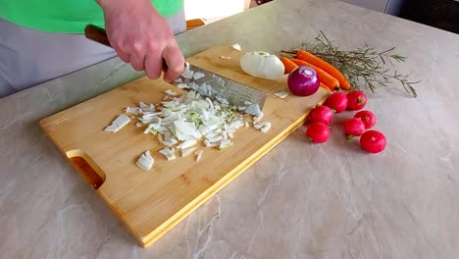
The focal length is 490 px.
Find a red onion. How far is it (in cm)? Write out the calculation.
Location: (303, 80)
Endpoints: (287, 79), (319, 82)
Size in the image = √((319 − 287)² + (82 − 79)²) = 32 px
Physical size ≈ 5.0 cm
Depth = focal length × physical size ÷ size in the image = 490 × 5.0 ÷ 32 = 76.6 cm
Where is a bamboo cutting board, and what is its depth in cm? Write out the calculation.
Location: (179, 174)
Endpoints: (77, 170), (327, 95)
Size in the image = √((327 − 77)² + (170 − 95)²) = 261 px
Physical size ≈ 35.8 cm
Depth = focal length × physical size ÷ size in the image = 490 × 35.8 ÷ 261 = 67.2 cm
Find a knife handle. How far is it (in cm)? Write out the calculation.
Location: (103, 37)
Endpoints: (84, 28), (167, 68)
Size in the image = √((167 − 84)² + (68 − 28)²) = 92 px
Physical size ≈ 13.1 cm
Depth = focal length × physical size ÷ size in the image = 490 × 13.1 ÷ 92 = 69.8 cm
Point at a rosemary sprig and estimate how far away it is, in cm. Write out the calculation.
Location: (360, 64)
Endpoints: (282, 51), (419, 81)
Size in the image = √((419 − 282)² + (81 − 51)²) = 140 px
Physical size ≈ 25.6 cm
Depth = focal length × physical size ÷ size in the image = 490 × 25.6 ÷ 140 = 89.6 cm
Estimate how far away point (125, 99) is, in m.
0.762
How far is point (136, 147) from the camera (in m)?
0.680
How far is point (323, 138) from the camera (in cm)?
72.4
